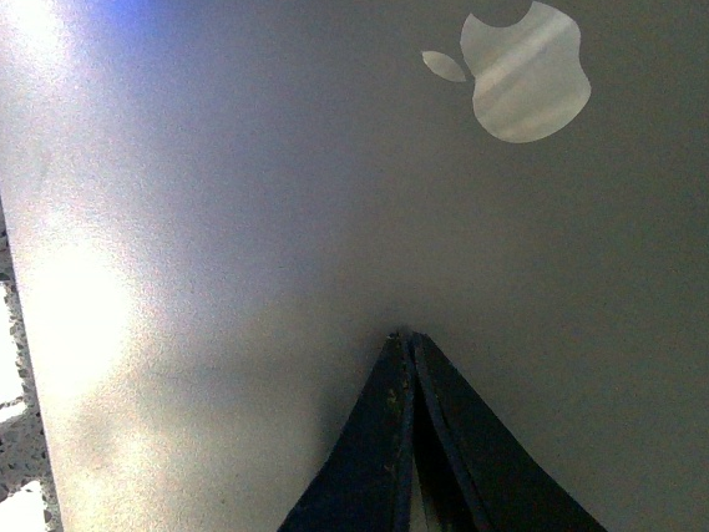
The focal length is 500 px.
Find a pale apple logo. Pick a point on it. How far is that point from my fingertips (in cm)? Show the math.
Where the fingertips would meet: pixel (393, 350), depth: about 10.0 cm
Pale apple logo: pixel (532, 89), depth: about 10.8 cm
Ahead = object depth - fingertip depth = 10.8 - 10.0 = 0.8 cm
Right of the fingertips: about 3.1 cm
Down from the fingertips: about -5.5 cm
Distance = sqrt(ahead^2 + right^2 + down^2) = sqrt(0.8^2 + 3.1^2 + (-5.5)^2) = 6.4 cm
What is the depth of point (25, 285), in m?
0.09
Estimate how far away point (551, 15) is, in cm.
10.8
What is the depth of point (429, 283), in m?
0.10
